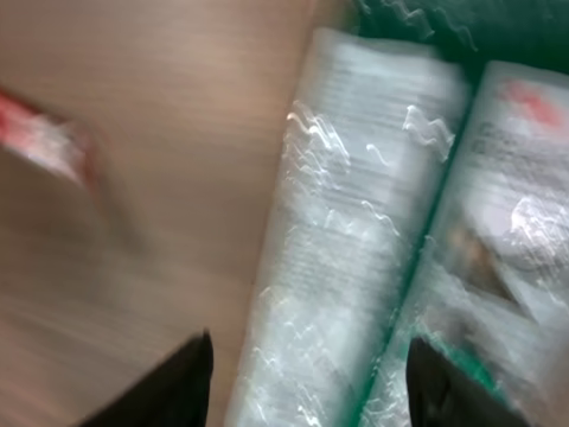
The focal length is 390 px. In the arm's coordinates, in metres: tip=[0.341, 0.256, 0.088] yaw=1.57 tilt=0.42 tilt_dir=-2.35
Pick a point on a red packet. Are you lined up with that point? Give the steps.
Red packet: pixel (43, 138)
Spot straight below the gripper: (370, 258)
Error right in the picture ~ -0.204 m
Error up in the picture ~ 0.060 m
Picture right, in the arm's axes = (cos(yaw), sin(yaw)) = (cos(1.57), sin(1.57)) = (0.001, 1.000)
Picture up, in the arm's axes = (-sin(yaw), cos(yaw)) = (-1.000, 0.001)
Move = error right * picture right + error up * picture up = -0.204 * (0.001, 1.000) + 0.060 * (-1.000, 0.001) = (-0.060, -0.204) m
New position = tip + move = (0.341, 0.256) + (-0.060, -0.204) = (0.281, 0.052) m
Distance to move = sqrt((-0.060)**2 + (-0.204)**2) = 0.213 m
Lined up (within 0.02 m)? 0.213 >= 0.02, so no
